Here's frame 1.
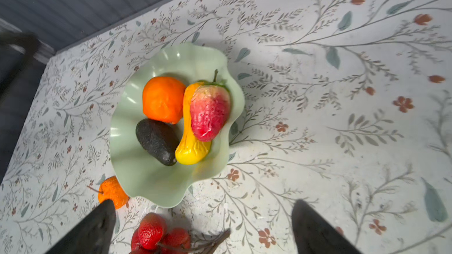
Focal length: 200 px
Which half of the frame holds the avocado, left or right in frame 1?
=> left
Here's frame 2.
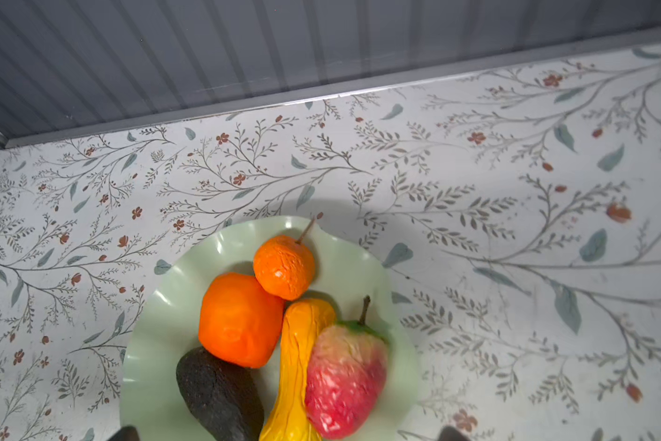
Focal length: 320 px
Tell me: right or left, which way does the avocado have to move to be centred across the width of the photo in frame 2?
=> right
